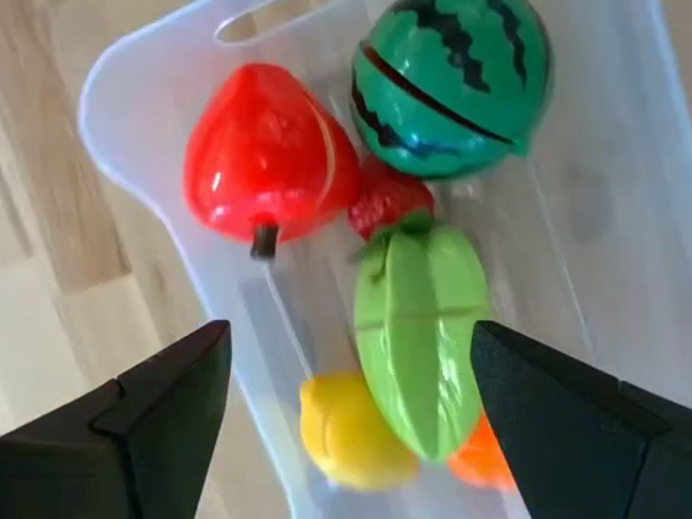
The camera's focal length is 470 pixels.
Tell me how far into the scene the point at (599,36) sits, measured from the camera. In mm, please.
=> ~183 mm
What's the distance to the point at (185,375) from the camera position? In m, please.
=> ~0.074 m
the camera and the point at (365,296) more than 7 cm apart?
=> yes
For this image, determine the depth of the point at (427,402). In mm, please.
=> ~156 mm
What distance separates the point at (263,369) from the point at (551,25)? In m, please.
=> ~0.188 m
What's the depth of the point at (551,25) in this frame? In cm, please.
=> ~18.4 cm
